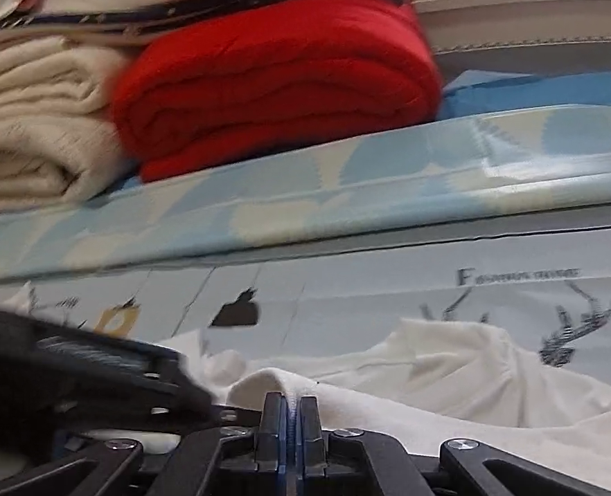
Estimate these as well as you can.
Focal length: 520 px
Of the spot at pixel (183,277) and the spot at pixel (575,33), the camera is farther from the spot at pixel (575,33).
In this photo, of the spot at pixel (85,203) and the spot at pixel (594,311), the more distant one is the spot at pixel (85,203).
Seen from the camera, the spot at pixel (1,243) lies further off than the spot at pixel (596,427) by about 27 inches.
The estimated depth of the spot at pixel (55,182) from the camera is 38 inches.
